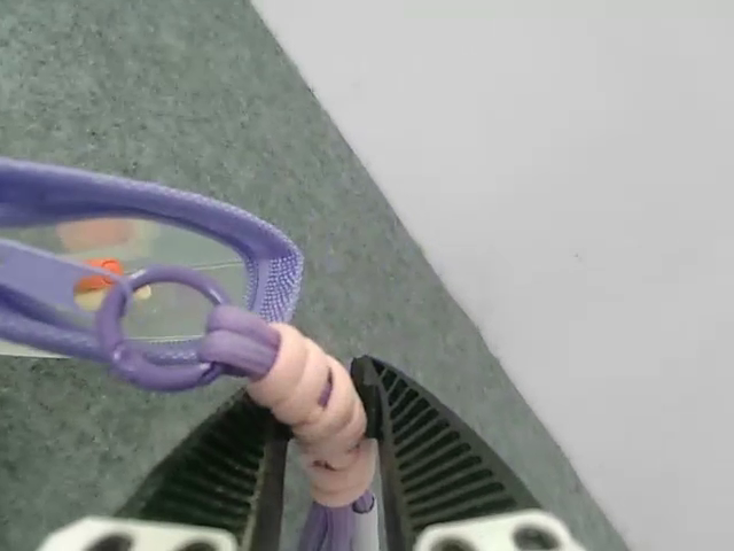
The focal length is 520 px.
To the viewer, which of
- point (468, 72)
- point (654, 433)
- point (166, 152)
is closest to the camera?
point (166, 152)

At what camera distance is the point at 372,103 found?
48.5 cm

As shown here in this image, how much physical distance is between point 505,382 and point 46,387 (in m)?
0.42

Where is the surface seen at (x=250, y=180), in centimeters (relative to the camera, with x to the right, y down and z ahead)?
(-10.2, -7.6, 41.3)

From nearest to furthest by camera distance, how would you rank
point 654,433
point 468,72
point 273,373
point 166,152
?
1. point 273,373
2. point 166,152
3. point 468,72
4. point 654,433

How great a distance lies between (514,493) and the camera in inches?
3.26

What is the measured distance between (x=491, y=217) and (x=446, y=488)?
0.42 metres

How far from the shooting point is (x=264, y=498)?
3.43 inches

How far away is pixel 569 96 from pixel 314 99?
23.7 cm

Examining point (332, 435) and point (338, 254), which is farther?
point (338, 254)

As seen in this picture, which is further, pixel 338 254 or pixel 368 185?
pixel 368 185

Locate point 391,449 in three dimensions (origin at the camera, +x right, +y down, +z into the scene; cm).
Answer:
(0.3, 3.2, 9.7)

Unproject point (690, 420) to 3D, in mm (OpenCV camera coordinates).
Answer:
(293, 135, 486)

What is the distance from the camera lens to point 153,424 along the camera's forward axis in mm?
298

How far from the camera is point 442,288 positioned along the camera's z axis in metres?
0.53

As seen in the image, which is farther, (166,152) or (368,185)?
(368,185)

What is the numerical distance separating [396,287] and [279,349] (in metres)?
0.39

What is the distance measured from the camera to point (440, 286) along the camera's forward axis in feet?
1.75

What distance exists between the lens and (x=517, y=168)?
44.9 centimetres

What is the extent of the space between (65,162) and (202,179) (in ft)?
0.29

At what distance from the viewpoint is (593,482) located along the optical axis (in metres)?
0.58

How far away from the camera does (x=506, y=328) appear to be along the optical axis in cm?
53.6
